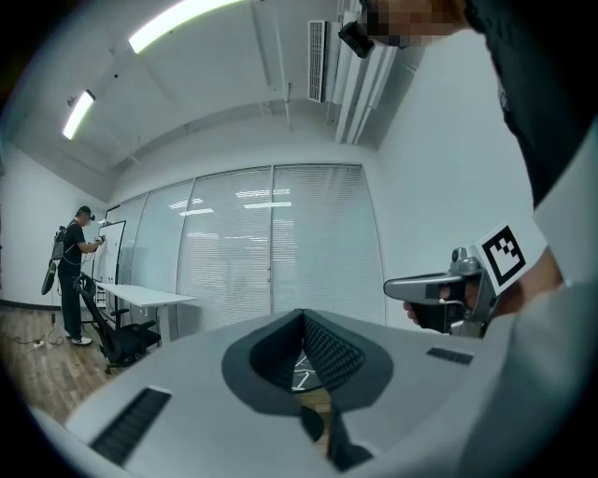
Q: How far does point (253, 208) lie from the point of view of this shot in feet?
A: Around 4.8 feet.
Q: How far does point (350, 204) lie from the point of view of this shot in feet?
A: Around 4.6 feet.
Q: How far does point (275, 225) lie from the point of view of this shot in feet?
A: Around 4.6 feet.
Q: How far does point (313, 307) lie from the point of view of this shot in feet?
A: Around 3.8 feet.
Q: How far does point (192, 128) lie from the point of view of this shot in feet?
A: Around 5.8 feet.
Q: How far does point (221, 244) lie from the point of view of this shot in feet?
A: Around 4.5 feet.
